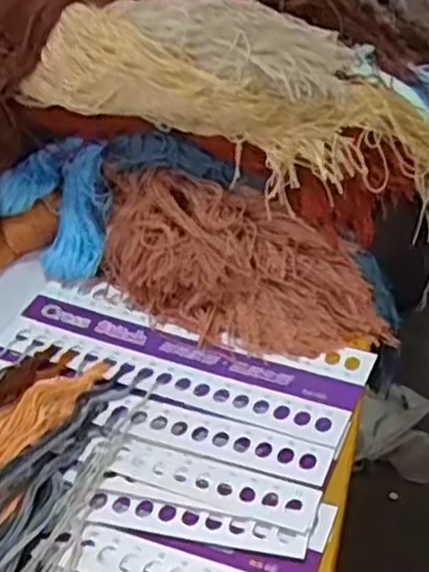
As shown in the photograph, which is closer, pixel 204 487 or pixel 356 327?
pixel 204 487

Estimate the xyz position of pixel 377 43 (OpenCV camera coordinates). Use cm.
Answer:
(12.0, -17.7, 58.0)

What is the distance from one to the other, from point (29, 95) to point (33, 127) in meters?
0.020

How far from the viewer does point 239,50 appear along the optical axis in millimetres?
471

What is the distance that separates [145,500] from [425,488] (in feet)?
2.382

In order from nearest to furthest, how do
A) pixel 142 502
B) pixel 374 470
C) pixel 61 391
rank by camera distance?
pixel 142 502 < pixel 61 391 < pixel 374 470

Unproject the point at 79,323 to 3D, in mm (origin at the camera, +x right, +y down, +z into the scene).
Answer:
(-91, 26, 528)

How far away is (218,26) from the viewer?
18.56 inches

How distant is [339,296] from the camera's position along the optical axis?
1.637 ft

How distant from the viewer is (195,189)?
517 mm

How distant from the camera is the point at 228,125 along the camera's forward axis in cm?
48.8

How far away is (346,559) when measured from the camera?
3.178 ft

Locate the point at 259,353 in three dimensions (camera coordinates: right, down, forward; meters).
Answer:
(0.029, 0.043, 0.495)

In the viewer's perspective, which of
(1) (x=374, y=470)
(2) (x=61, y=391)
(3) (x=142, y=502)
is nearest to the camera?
(3) (x=142, y=502)

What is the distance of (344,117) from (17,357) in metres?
0.258

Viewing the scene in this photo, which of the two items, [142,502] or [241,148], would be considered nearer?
[142,502]

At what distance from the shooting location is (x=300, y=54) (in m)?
0.476

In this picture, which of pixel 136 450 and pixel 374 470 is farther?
pixel 374 470

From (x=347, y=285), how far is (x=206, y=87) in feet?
0.493

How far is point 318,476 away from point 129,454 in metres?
0.110

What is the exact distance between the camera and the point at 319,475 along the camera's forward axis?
422mm

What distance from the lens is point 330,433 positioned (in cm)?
44.3

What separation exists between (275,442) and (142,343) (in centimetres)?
12.1
